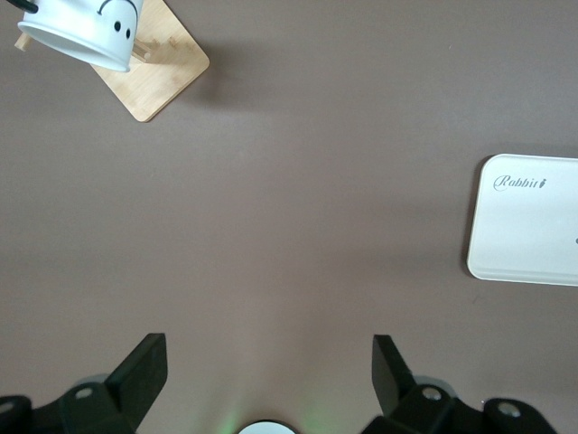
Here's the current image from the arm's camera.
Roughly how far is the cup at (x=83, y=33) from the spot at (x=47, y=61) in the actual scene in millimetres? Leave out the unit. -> 374
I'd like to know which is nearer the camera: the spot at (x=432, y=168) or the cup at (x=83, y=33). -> cup at (x=83, y=33)
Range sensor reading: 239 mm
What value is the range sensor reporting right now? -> 239 mm
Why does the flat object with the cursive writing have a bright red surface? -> It isn't red; its surface is white.
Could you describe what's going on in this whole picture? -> Two black gripper fingers reach in from the bottom edge over a plain grey-brown surface. A mug with a simple face hangs at the top left above a square wooden base, and a flat object with rounded corners and a small logo lies at the right. Part of a round white shape with a greenish glow beside it shows at the bottom edge.
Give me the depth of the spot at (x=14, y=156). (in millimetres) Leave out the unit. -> 617
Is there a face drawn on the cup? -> Yes, the cup has a simple face with dot eyes and a curved mouth.
